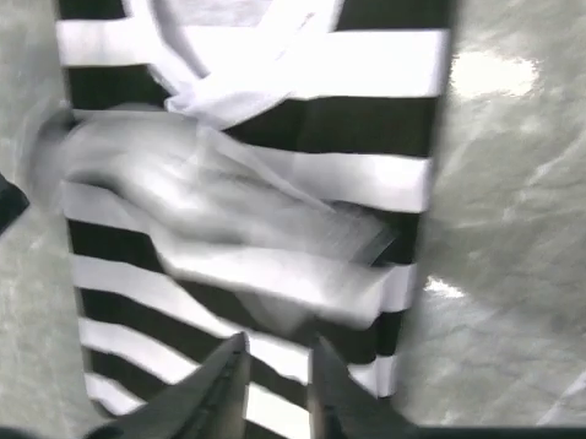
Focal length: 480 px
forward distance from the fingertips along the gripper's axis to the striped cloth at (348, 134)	6.9 cm.
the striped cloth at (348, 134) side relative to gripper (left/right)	Right.
